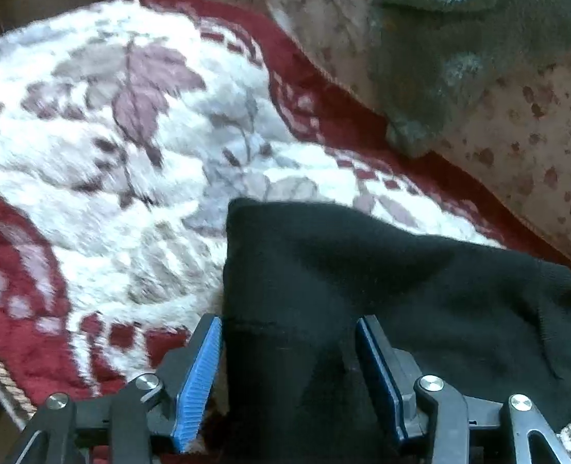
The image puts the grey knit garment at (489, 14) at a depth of 31.0 centimetres.
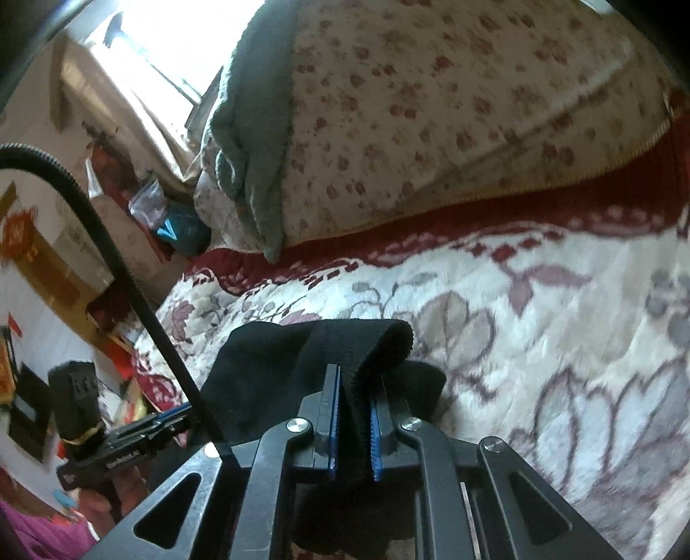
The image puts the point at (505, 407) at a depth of 12.7 centimetres.
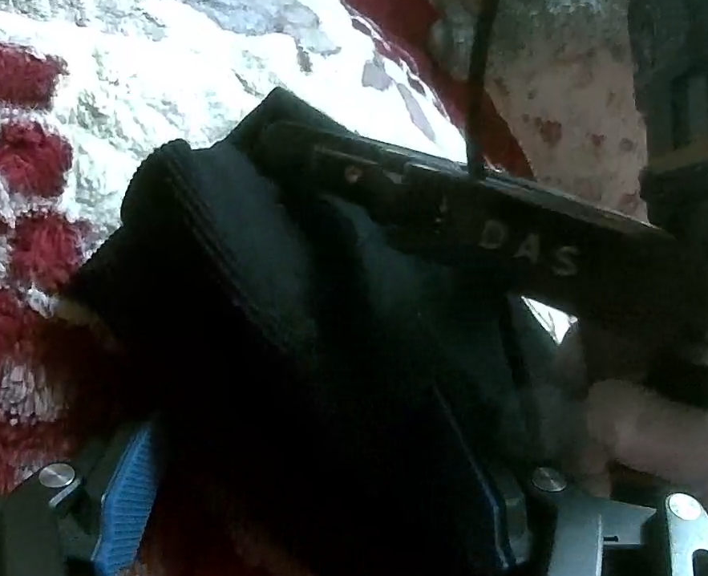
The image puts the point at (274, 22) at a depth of 22.1 centimetres.
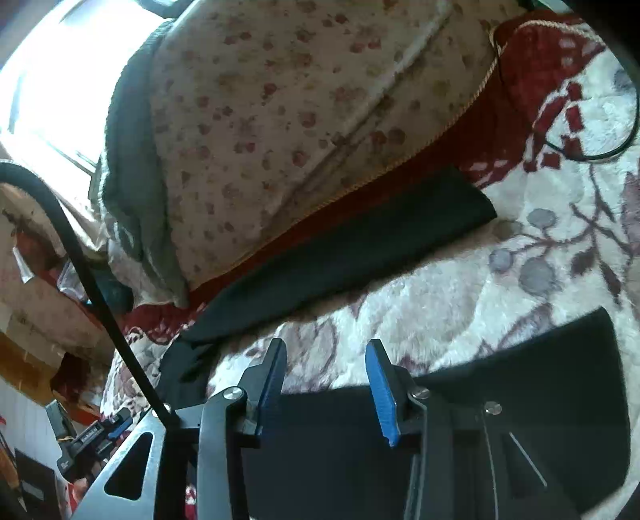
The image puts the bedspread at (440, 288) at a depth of 15.8 centimetres.
